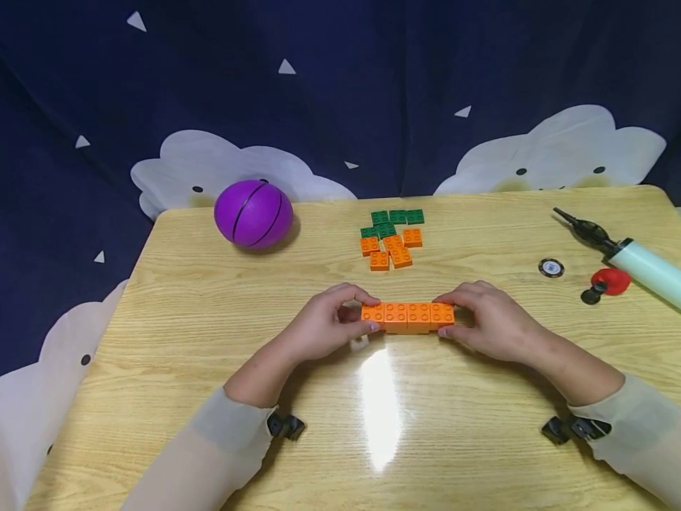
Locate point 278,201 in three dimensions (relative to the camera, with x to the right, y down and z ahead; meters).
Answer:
(-0.102, -0.099, 0.574)

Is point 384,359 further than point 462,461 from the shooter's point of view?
Yes

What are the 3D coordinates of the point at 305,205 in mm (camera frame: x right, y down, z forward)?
(-70, -113, 692)

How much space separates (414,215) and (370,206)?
0.301 ft

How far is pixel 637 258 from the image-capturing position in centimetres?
47.8

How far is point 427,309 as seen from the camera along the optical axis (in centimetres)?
45.8

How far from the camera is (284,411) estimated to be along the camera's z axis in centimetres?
47.6

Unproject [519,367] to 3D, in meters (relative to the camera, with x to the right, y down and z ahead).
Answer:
(0.252, 0.175, 0.460)

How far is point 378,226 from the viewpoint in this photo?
0.621 meters

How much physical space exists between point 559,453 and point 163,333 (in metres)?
0.603

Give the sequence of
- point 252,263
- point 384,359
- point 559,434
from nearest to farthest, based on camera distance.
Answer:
point 559,434 → point 384,359 → point 252,263

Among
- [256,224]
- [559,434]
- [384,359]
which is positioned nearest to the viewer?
[559,434]

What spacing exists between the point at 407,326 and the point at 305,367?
167 mm

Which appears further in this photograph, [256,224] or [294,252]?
[294,252]

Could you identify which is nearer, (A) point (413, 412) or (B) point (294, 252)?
(A) point (413, 412)

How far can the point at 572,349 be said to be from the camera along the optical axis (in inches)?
14.10

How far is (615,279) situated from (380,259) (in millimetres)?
354

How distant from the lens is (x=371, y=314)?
1.533ft

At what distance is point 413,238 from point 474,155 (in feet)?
0.631

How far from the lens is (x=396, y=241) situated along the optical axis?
58.6 centimetres

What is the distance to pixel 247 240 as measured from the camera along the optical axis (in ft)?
1.891

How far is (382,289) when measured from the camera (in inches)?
22.09

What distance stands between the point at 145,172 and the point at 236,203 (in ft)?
0.729
